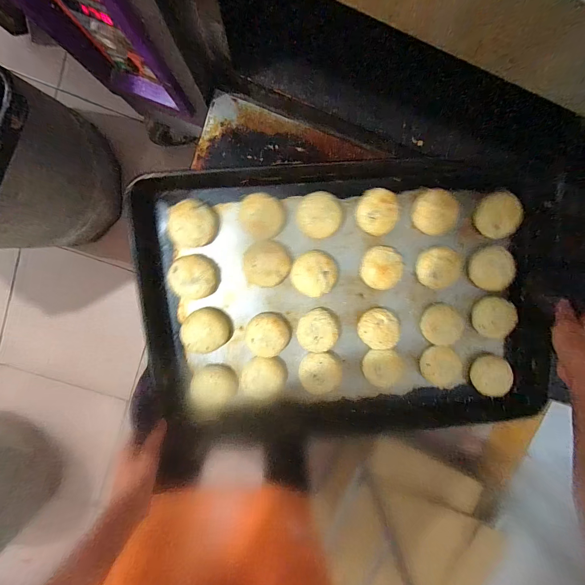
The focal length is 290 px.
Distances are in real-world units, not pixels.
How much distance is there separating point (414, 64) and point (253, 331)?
1.422ft

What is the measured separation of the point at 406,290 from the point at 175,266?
1.178 ft

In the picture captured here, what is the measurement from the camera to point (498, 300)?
1.491 feet

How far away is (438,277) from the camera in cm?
44.0

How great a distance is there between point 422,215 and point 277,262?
0.23m

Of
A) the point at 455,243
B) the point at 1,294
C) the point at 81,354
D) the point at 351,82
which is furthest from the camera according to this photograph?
the point at 81,354

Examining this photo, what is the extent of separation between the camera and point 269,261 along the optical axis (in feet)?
1.38

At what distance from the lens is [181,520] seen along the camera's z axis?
49.6 cm

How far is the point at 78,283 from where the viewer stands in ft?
3.15

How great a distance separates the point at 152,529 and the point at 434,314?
0.57m

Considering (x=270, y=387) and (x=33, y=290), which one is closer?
(x=270, y=387)

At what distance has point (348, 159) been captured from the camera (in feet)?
1.46

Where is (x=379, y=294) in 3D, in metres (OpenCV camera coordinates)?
(0.138, 0.003, 0.468)

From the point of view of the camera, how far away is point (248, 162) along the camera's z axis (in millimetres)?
434

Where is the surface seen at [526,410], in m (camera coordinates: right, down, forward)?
(0.381, 0.192, 0.477)

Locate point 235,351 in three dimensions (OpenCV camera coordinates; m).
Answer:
(-0.090, 0.092, 0.460)

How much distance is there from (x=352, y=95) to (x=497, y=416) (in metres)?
0.58

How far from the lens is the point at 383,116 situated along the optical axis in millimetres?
437

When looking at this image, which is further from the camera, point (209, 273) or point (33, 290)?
point (33, 290)

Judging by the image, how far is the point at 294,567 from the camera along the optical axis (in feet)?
1.43

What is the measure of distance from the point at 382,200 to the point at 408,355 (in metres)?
0.25

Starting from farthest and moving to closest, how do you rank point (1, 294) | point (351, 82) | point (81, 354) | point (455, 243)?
point (81, 354) > point (1, 294) > point (455, 243) > point (351, 82)
